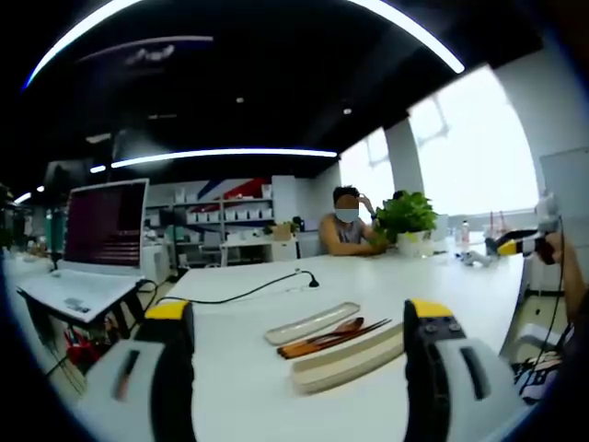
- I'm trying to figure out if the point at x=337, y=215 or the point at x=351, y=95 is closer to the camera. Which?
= point at x=337, y=215
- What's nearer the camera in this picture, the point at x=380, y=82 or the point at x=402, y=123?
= point at x=380, y=82
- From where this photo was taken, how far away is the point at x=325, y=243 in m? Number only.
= 1.37
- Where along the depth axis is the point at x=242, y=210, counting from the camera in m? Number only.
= 4.95
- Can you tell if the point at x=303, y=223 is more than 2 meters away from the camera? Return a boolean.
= True
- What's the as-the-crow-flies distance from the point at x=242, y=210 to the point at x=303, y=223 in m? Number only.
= 1.91
